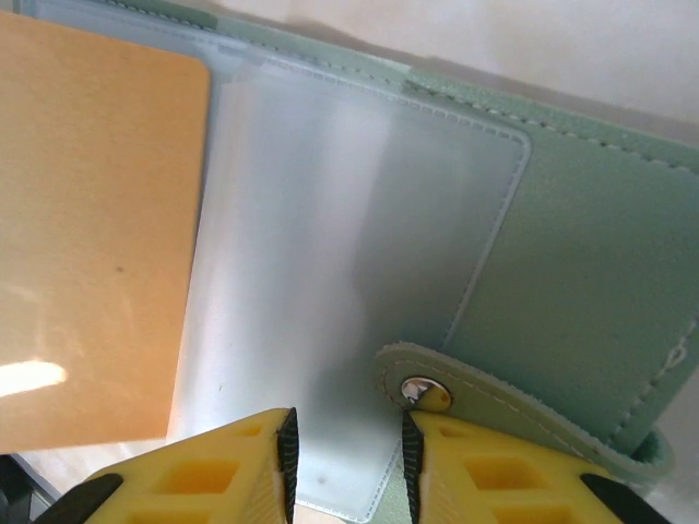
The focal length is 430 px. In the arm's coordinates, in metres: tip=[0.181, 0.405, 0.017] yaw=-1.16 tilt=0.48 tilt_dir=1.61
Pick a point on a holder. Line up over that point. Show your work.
Holder: pixel (590, 251)
Spot straight below the gripper: (357, 422)
Offset right in the picture ≈ 0.040 m
Offset up in the picture ≈ 0.044 m
Picture right, in the arm's axes = (cos(yaw), sin(yaw)) = (cos(-1.16), sin(-1.16)) = (0.399, -0.917)
Picture up, in the arm's axes = (-sin(yaw), cos(yaw)) = (0.917, 0.399)
Move = offset right × picture right + offset up × picture up = 0.040 × (0.399, -0.917) + 0.044 × (0.917, 0.399) = (0.056, -0.019) m
New position = tip + move = (0.181, 0.405) + (0.056, -0.019) = (0.237, 0.386) m
Distance to move = √(0.056² + (-0.019)²) = 0.059 m
Lined up to begin with (within 0.02 m)? 0.059 ≥ 0.02, so no
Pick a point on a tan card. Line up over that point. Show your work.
Tan card: pixel (99, 218)
Spot straight below the gripper: (357, 422)
Offset right in the picture ≈ -0.050 m
Offset up in the picture ≈ 0.045 m
Picture right, in the arm's axes = (cos(yaw), sin(yaw)) = (cos(-1.16), sin(-1.16)) = (0.399, -0.917)
Picture up, in the arm's axes = (-sin(yaw), cos(yaw)) = (0.917, 0.399)
Move = offset right × picture right + offset up × picture up = -0.050 × (0.399, -0.917) + 0.045 × (0.917, 0.399) = (0.021, 0.064) m
New position = tip + move = (0.181, 0.405) + (0.021, 0.064) = (0.202, 0.469) m
Distance to move = √(0.021² + 0.064²) = 0.067 m
Lined up to begin with (within 0.02 m)? 0.067 ≥ 0.02, so no
